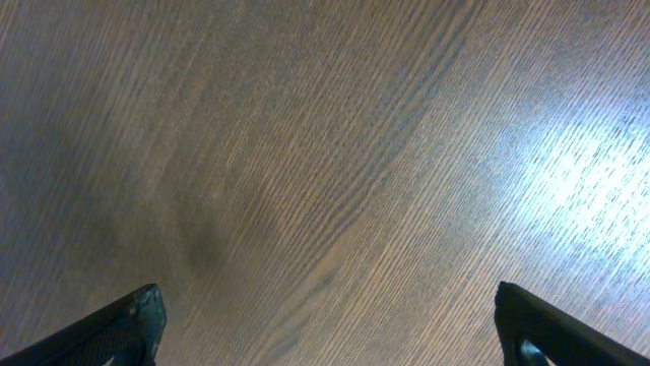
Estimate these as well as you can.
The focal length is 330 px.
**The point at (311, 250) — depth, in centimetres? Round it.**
Somewhere near 21 cm.

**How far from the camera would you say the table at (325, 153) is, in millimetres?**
206 mm, roughly.

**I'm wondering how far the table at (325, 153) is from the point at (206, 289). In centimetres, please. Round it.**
Somewhere around 12 cm.

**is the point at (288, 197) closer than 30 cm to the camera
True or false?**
true

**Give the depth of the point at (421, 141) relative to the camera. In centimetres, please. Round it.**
About 20 cm.

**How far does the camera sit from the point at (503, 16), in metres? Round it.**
Estimated at 0.19 m.

